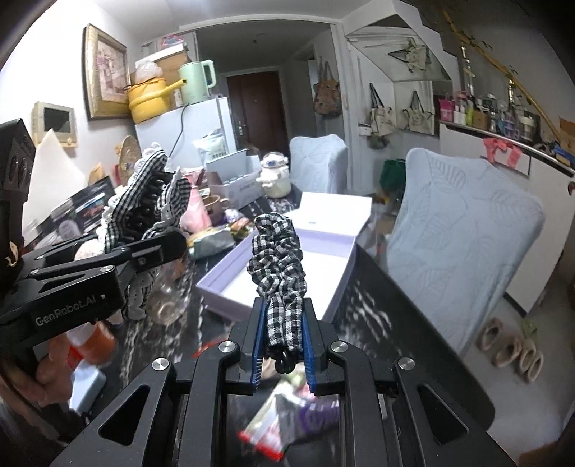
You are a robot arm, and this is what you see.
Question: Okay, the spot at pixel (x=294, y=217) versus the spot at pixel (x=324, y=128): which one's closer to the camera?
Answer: spot at pixel (x=294, y=217)

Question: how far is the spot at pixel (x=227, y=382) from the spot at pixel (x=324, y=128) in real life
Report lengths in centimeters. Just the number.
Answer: 283.9

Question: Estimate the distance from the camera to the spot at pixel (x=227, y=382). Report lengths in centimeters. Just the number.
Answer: 6.4

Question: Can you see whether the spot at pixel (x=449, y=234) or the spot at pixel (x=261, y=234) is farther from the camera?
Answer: spot at pixel (x=449, y=234)

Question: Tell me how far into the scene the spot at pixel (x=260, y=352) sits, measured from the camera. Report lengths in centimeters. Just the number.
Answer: 8.0

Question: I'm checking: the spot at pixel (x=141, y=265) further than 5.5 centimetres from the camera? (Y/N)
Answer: Y

